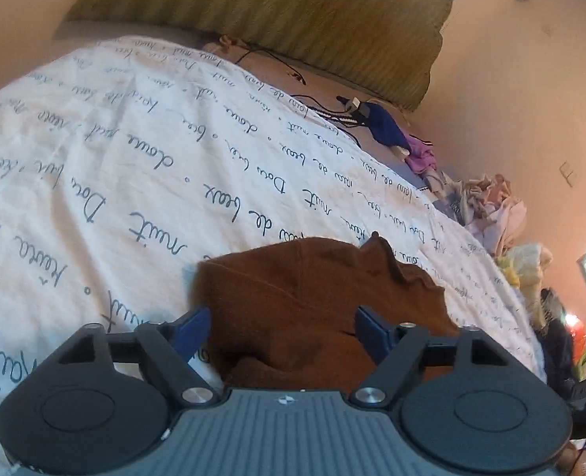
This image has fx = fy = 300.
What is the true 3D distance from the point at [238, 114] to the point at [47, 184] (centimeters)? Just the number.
23.7

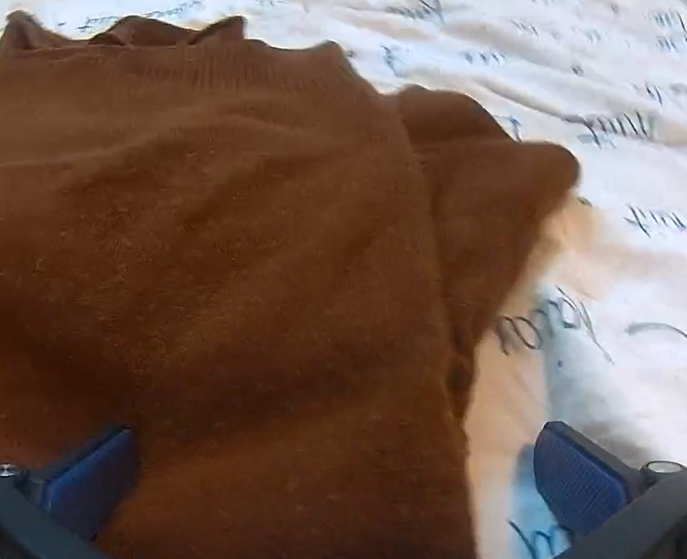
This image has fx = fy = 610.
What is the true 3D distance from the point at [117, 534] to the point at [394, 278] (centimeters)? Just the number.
9.5

